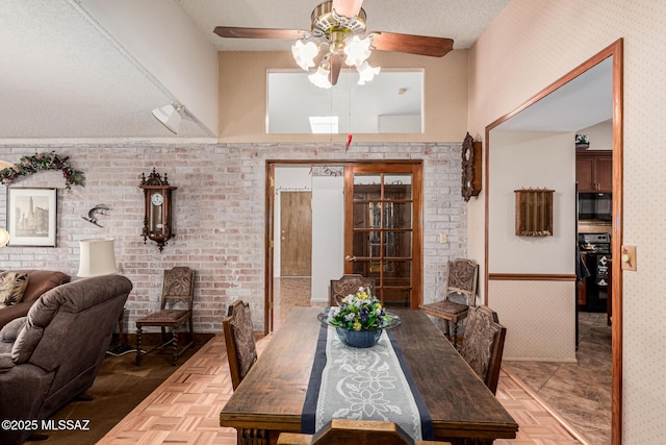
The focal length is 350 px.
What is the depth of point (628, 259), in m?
1.62
